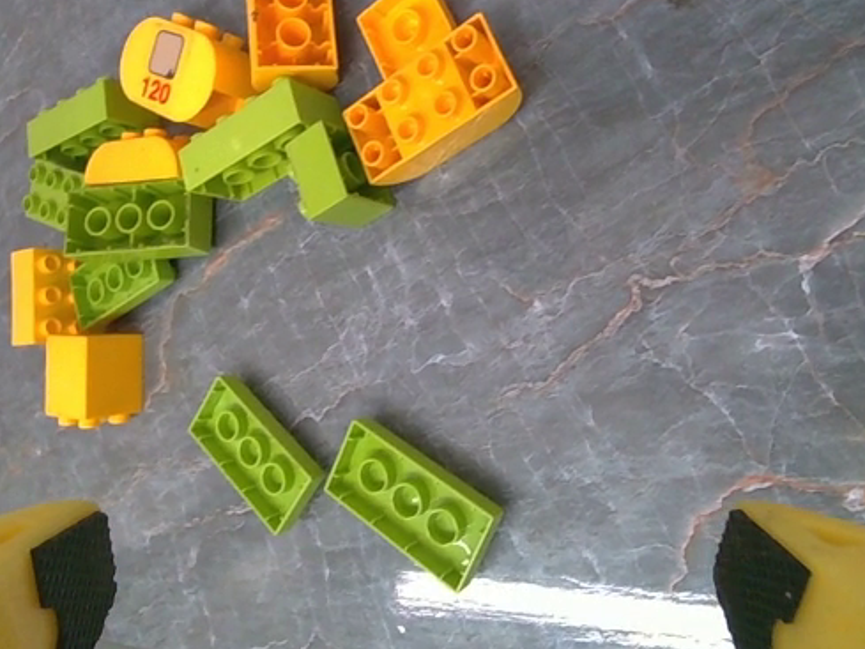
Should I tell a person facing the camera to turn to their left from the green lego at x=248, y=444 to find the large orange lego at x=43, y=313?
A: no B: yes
A
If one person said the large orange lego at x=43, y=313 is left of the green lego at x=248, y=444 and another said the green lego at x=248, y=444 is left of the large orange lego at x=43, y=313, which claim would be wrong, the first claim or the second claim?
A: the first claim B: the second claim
B
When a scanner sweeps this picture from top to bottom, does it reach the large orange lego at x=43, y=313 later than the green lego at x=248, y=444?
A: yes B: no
B
